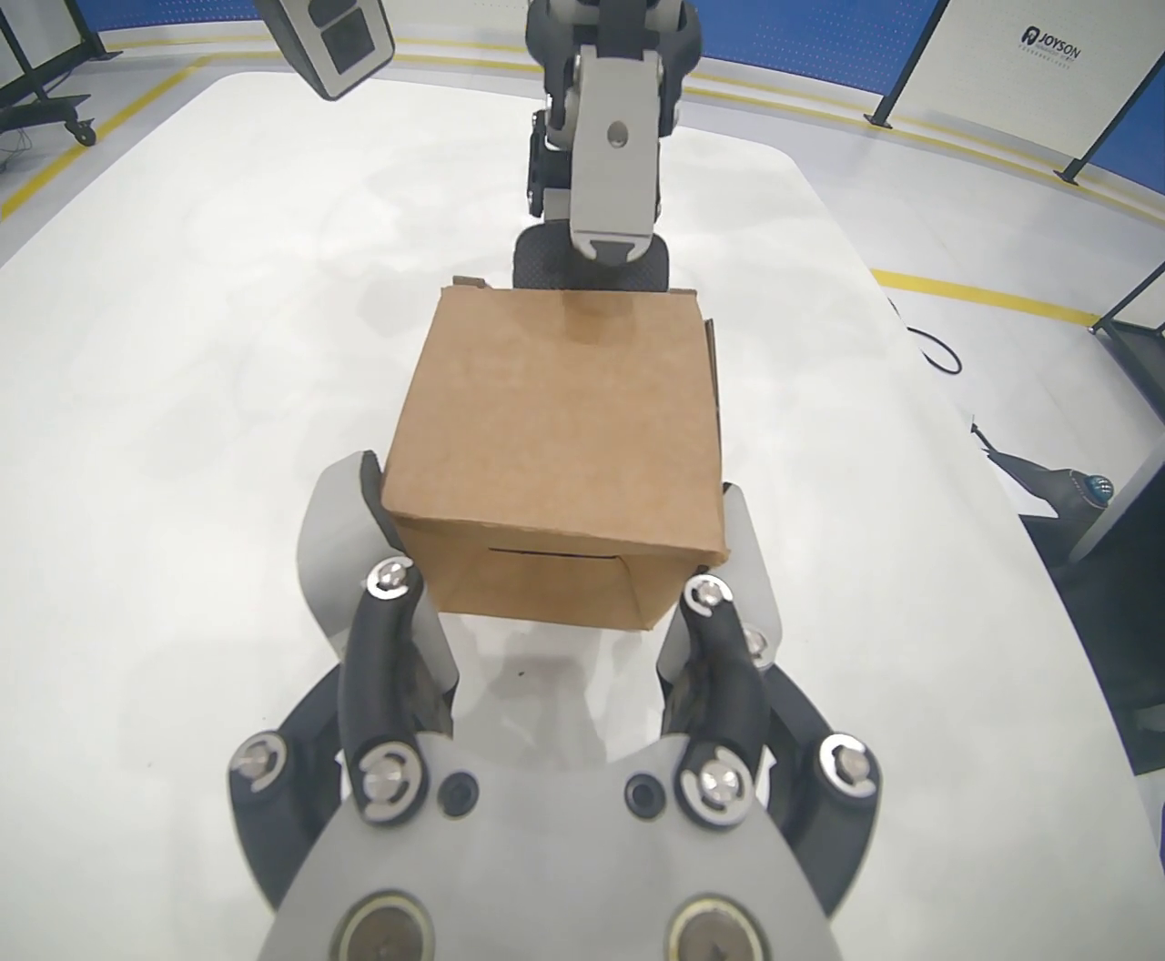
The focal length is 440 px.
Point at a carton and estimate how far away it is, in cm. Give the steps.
Pixel: (560, 419)
Endpoints: (389, 448), (721, 463)
Apparent span = √((721 − 389)² + (463 − 448)²) = 332 px
Actual span ≈ 7.8 cm
Depth = focal length × actual span / apparent span = 440 × 7.8 / 332 = 10.3 cm
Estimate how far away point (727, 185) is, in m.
0.384
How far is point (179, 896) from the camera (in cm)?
10.8
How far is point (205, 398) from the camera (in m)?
0.195
